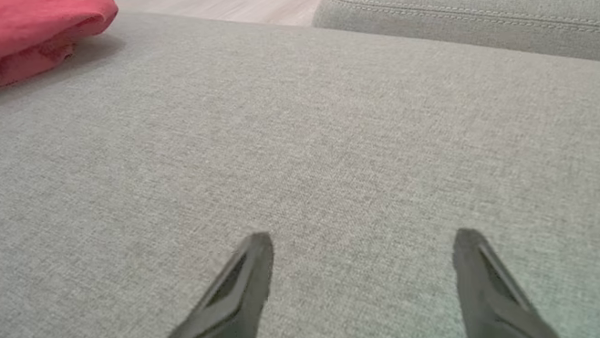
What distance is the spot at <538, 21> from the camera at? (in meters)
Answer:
The depth is 0.401 meters.
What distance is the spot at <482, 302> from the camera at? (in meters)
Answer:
The depth is 0.080 meters.
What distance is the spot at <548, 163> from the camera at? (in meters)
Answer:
The depth is 0.166 meters.
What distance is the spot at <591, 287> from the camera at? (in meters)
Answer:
The depth is 0.119 meters.
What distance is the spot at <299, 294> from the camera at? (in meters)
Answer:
The depth is 0.137 meters.
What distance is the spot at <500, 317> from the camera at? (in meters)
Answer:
The depth is 0.075 meters.
